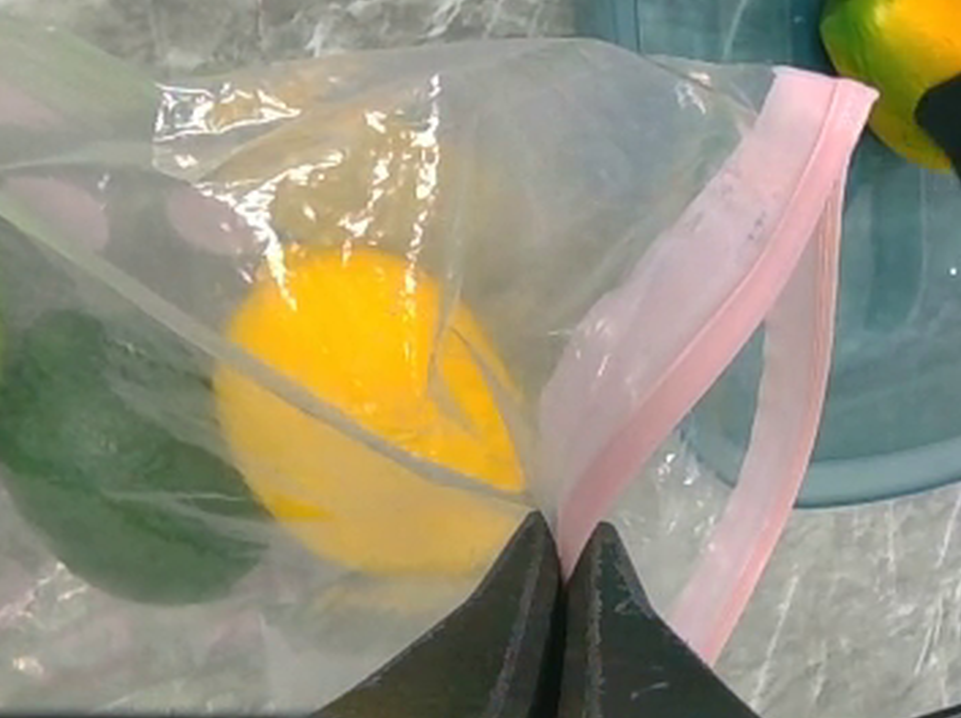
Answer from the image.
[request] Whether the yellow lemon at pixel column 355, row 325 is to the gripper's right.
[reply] no
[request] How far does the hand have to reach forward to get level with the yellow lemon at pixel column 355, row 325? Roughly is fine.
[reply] 4 in
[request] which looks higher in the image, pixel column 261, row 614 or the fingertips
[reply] the fingertips
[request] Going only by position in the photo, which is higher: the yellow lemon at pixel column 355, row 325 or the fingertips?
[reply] the yellow lemon at pixel column 355, row 325
